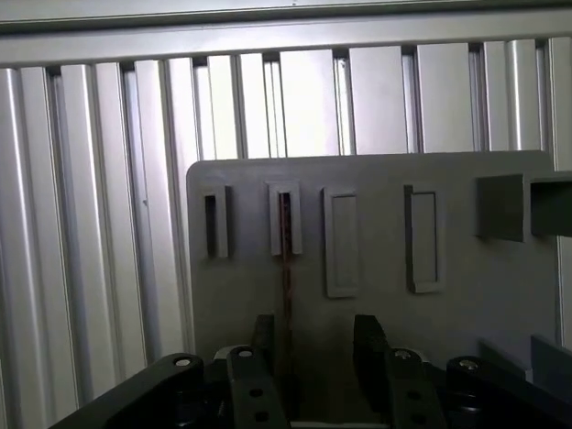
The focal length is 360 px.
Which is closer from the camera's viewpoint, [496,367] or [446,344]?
[496,367]

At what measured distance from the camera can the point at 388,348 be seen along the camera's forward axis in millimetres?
117

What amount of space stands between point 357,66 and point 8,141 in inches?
7.76

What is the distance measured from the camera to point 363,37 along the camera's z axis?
203mm

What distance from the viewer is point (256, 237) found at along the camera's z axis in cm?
19.5

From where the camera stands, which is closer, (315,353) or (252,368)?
(252,368)

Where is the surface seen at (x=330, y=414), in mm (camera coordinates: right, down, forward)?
(25, 113, 202)

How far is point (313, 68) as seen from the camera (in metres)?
0.202

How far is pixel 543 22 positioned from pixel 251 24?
0.168m

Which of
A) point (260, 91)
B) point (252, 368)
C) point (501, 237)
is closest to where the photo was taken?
point (252, 368)

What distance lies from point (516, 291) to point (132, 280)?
21.8cm

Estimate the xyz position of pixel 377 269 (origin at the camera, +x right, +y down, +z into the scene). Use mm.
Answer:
(50, 30, 199)

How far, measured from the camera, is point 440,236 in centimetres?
19.4

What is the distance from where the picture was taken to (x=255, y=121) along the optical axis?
7.95 inches

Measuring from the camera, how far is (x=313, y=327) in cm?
19.9

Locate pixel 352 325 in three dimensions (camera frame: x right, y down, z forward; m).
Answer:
(0.037, 0.062, 0.201)

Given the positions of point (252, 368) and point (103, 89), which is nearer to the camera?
point (252, 368)

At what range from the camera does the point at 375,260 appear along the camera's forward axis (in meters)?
0.199

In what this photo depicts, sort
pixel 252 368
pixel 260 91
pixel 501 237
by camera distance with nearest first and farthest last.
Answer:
pixel 252 368 → pixel 501 237 → pixel 260 91

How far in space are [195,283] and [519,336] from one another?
186 millimetres

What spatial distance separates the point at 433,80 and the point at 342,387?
181mm

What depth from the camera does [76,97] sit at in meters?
0.197

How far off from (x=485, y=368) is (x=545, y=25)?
8.19 inches
